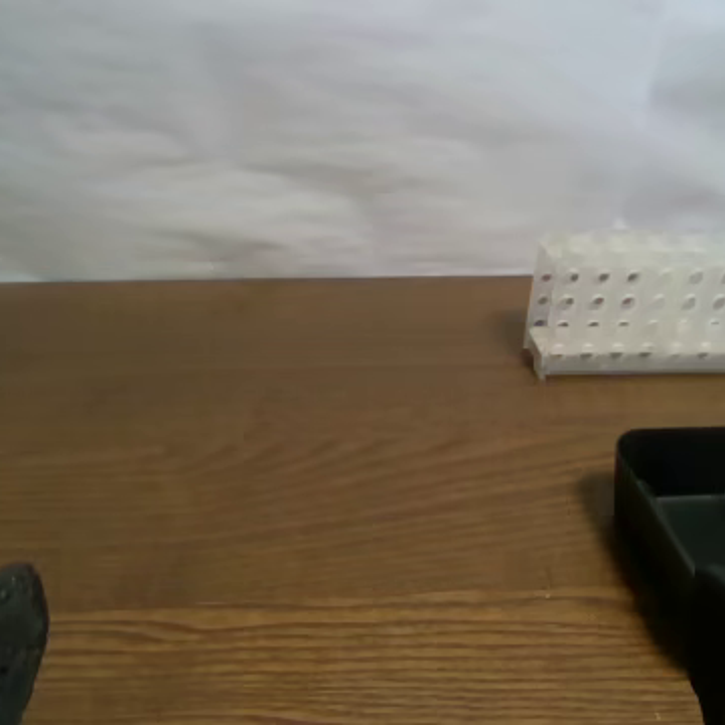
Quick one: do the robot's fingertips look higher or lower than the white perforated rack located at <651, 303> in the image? The robot's fingertips are lower in the image.
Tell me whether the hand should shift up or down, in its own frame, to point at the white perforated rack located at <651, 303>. Move down.
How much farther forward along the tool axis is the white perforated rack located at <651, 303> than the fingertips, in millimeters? Roughly 364 millimeters ahead of the tips.
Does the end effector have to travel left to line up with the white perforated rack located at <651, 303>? No
